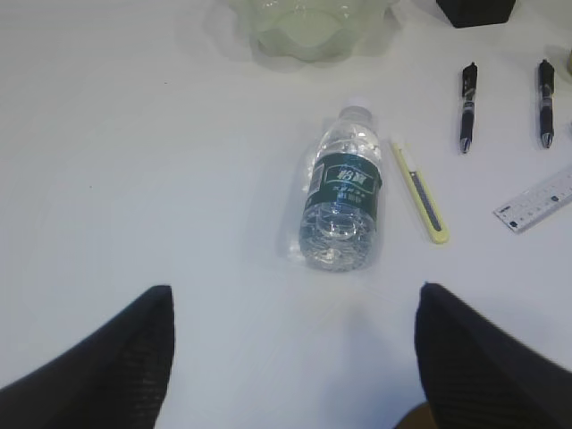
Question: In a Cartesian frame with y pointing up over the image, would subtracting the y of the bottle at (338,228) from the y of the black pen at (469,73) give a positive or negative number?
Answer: positive

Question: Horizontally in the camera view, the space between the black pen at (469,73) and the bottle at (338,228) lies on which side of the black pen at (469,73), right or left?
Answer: left

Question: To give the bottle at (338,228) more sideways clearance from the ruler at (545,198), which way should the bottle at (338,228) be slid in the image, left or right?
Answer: left

